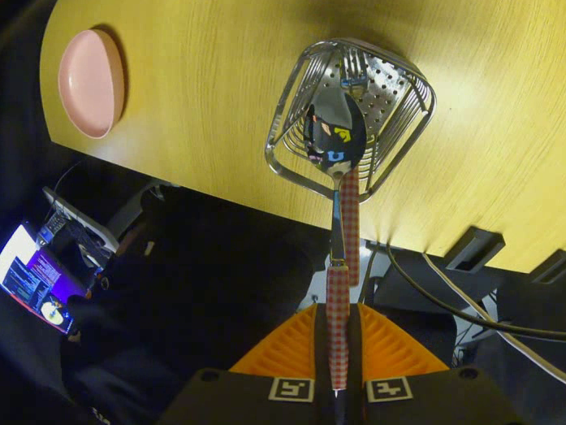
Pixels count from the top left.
1. Which is more close to camera, the worktop seen at (513, 86) or the point at (399, 360)?
the point at (399, 360)
2. For the point at (304, 320) and the point at (220, 95), which is farther from the camera?
The more distant is the point at (220, 95).
3. I need to know which of the point at (129, 175) and the point at (419, 242) is farther from the camera.
The point at (129, 175) is the farther one.
4. the depth at the point at (191, 28)?
I'd estimate 19.9 cm.
5. Next, the distance between the worktop seen at (513, 86) and the point at (220, 95).
The distance is about 27.4 cm.
6. Please compute the straight-line distance between the point at (304, 320) and the point at (129, 175).
My estimate is 142.1 cm.
7. the camera and the point at (222, 134) less than 20 cm apart?
No
